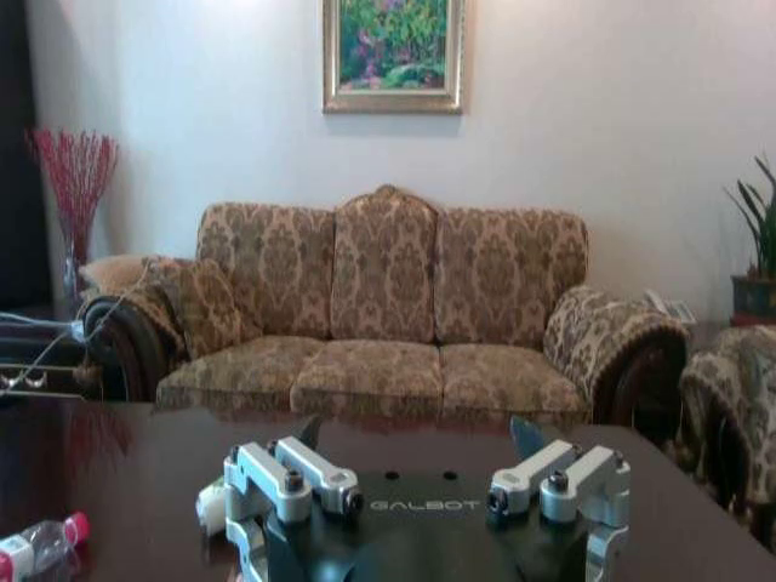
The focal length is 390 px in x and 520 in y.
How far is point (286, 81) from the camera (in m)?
2.254
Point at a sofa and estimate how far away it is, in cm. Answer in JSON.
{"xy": [388, 303], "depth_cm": 195.5}
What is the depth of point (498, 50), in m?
2.152
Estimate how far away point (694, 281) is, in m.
2.169
